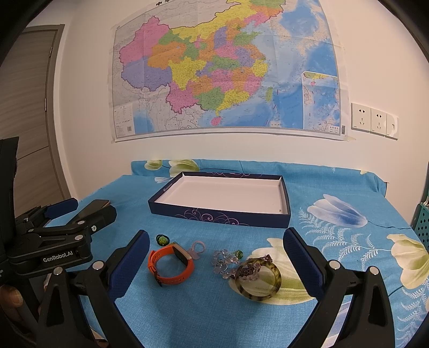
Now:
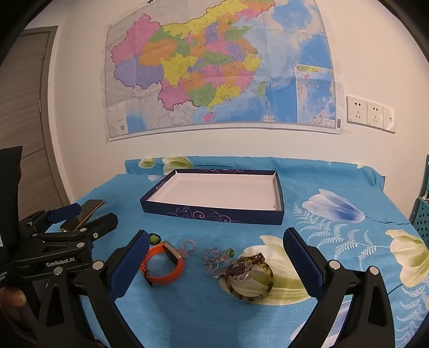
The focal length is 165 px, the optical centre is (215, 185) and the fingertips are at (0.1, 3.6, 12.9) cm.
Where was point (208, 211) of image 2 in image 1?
[217, 213]
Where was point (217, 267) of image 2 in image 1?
[226, 268]
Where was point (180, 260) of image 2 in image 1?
[191, 261]
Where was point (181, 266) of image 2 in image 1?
[191, 266]
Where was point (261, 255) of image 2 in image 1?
[269, 257]
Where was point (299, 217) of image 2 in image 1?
[304, 221]
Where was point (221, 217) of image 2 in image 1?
[230, 220]
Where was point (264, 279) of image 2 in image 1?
[272, 280]
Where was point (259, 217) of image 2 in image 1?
[266, 220]
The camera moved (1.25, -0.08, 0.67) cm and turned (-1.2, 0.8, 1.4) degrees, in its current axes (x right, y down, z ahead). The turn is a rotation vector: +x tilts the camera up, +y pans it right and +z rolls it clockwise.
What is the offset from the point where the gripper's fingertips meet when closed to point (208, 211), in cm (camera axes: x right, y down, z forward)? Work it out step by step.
Match in image 1: (217, 213)
Lens distortion: small
Without the rotation = (217, 213) rotated by (1.2, -0.8, -1.4) degrees = (215, 209)
Disparity in x = 215 − 208 = 7 px, too small to triangulate
Depth ≈ 29.7 cm
Right of the camera = (x − centre x) × depth ÷ focal length = (208 − 215) × 29.7 ÷ 165 = -1.3 cm
Down from the camera = (y − centre y) × depth ÷ focal length = (211 − 185) × 29.7 ÷ 165 = 4.7 cm
Offset = (right, down, depth) − fingertips = (-1.3, 4.7, 29.7) − (0.1, 3.6, 12.9) = (-1.4, 1.1, 16.8) cm
If I closed now, would that point be between the fingertips? no
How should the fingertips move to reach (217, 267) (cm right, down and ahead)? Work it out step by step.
Match in image 1: (226, 268)
Lens distortion: small
Without the rotation = (226, 268) rotated by (1.2, -0.8, -1.4) degrees = (226, 263)
Disparity in x = 226 − 217 = 9 px, too small to triangulate
Depth ≈ 20.8 cm
Right of the camera ≈ 0.3 cm
Down from the camera ≈ 11.4 cm
Offset = (right, down, depth) − fingertips = (0.3, 11.4, 20.8) − (0.1, 3.6, 12.9) = (0.2, 7.8, 7.9) cm
If I closed now, would that point be between the fingertips? no
